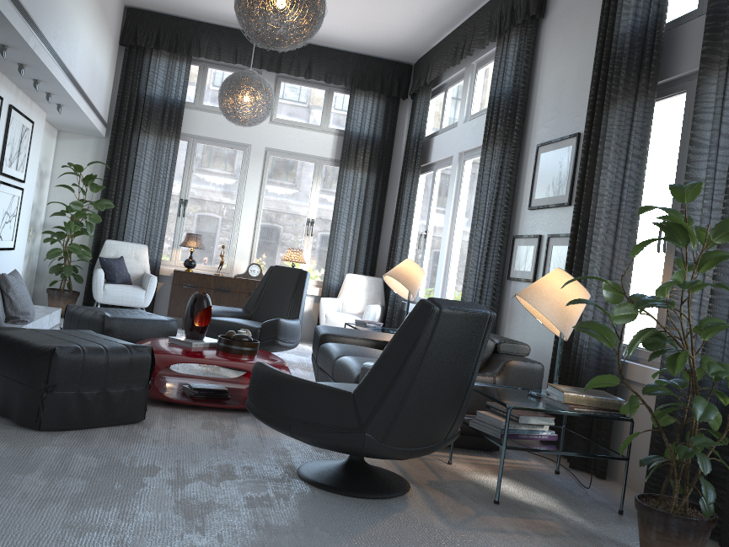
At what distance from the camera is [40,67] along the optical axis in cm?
476

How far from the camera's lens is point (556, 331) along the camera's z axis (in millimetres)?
3680

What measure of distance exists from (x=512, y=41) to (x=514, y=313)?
6.94 feet

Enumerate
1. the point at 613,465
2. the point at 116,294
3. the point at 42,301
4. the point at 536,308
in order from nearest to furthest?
the point at 536,308
the point at 613,465
the point at 116,294
the point at 42,301

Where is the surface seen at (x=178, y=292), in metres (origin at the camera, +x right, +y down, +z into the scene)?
(-1.91, 0.20, 7.66)

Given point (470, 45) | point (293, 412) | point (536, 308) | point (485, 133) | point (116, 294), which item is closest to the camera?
point (293, 412)

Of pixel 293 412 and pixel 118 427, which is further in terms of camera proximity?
pixel 118 427

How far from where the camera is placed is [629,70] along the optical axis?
13.2 ft

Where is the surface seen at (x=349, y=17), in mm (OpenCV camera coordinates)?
(-148, -2503, 7214)

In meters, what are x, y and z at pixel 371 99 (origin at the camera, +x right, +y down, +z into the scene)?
(0.08, -1.98, 8.43)

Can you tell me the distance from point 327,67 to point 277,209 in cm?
168

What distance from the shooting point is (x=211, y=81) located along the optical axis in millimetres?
8154

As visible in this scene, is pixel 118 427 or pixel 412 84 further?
pixel 412 84

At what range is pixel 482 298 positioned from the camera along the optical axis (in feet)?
18.3

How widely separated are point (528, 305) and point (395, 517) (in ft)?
4.61

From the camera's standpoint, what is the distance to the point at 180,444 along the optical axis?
332 cm

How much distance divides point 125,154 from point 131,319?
138 inches

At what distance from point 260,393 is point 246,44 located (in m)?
5.91

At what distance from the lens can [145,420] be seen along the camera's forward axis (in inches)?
144

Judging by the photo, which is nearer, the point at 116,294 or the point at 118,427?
the point at 118,427

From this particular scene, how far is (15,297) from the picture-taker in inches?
209

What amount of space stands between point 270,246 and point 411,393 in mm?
5803

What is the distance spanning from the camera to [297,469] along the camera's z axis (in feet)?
10.4
